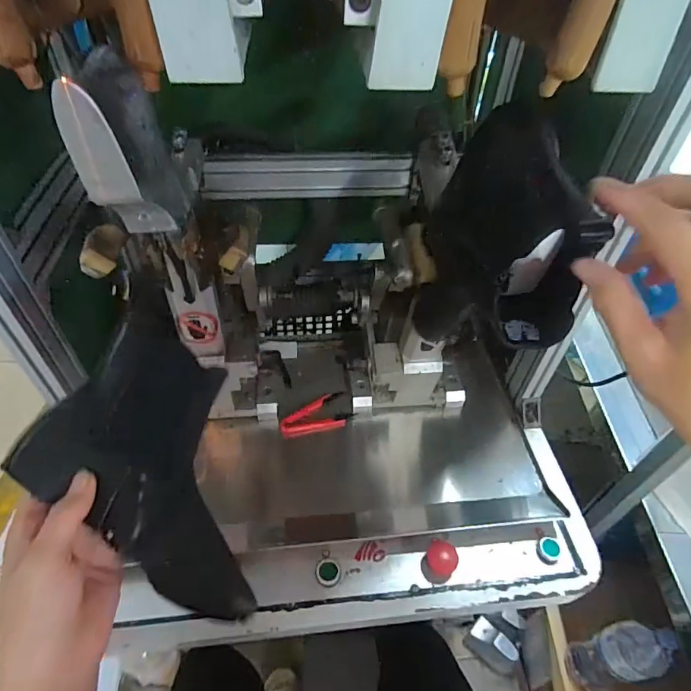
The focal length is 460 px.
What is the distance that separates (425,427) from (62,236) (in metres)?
0.597

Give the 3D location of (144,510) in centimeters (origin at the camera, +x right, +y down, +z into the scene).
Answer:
(-13.6, 11.2, 31.1)

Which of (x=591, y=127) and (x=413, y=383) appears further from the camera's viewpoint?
(x=413, y=383)

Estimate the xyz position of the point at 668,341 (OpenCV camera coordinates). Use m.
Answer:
(0.157, -0.002, 0.222)

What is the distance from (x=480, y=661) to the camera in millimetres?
1121

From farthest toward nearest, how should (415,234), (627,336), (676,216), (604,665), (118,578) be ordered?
(604,665) → (415,234) → (118,578) → (627,336) → (676,216)

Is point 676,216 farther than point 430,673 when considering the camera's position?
No

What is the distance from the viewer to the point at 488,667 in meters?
1.122

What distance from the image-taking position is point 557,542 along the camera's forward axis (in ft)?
1.991

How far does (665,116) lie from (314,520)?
694 mm

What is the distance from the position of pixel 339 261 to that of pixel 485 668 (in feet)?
3.371

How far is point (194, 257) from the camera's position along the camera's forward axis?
19.24 inches

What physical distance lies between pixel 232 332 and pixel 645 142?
547 millimetres

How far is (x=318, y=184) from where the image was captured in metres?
0.714

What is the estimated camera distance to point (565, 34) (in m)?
0.307

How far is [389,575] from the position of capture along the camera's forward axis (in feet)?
1.883

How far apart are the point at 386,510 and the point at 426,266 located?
0.477 metres

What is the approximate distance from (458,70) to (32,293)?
51.5cm

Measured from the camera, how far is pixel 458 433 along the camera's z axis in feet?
2.518

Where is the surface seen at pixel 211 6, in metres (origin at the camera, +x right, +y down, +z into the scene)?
(-0.079, -0.201, 0.268)

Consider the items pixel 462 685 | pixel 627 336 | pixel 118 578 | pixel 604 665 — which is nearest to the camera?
pixel 627 336

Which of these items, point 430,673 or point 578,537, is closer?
point 578,537

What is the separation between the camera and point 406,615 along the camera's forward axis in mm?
535
